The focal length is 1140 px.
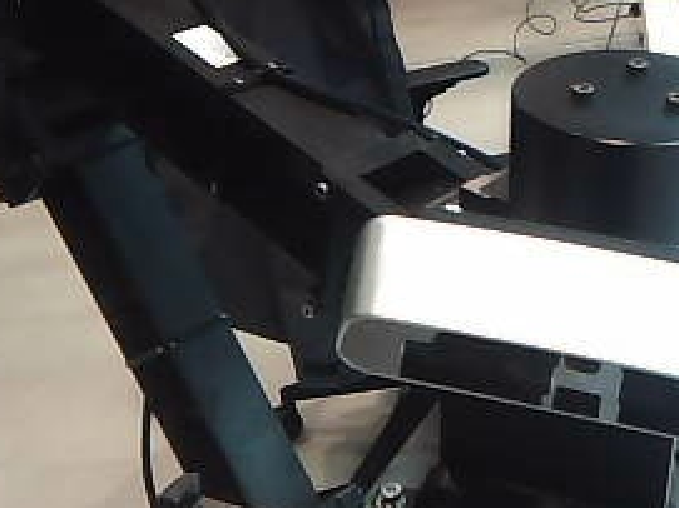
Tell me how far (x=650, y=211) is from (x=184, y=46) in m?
0.210

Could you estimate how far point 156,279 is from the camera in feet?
1.696

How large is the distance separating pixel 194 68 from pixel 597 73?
169mm

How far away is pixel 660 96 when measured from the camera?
27.3 cm

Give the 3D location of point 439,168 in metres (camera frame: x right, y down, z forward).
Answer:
(0.033, -0.028, 0.369)

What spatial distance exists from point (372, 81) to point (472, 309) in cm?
137.4

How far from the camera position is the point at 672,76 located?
0.928 ft

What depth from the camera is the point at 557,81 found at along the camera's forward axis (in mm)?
283

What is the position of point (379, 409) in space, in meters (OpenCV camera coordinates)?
(0.077, 0.294, 2.182)

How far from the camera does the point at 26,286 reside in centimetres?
308.5

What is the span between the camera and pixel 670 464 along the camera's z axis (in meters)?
0.244

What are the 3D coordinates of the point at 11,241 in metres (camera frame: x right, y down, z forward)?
(-0.934, -0.040, 3.400)

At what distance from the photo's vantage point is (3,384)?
8.533 ft

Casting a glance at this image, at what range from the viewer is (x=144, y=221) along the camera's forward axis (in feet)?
1.700

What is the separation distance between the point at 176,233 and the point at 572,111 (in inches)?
11.36

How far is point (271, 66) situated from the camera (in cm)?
41.1

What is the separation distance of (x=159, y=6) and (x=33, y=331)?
2.482 meters
